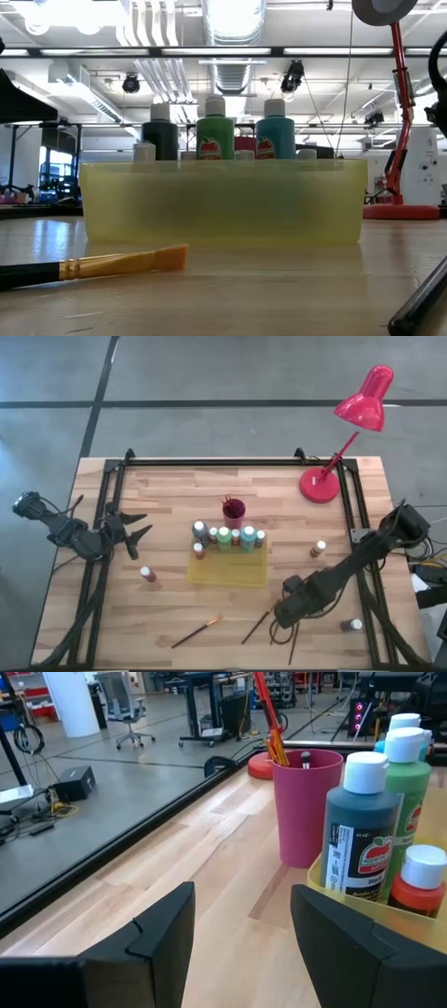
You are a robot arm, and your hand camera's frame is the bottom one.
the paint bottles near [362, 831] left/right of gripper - Right.
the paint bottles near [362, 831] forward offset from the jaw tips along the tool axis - 4.1 inches.
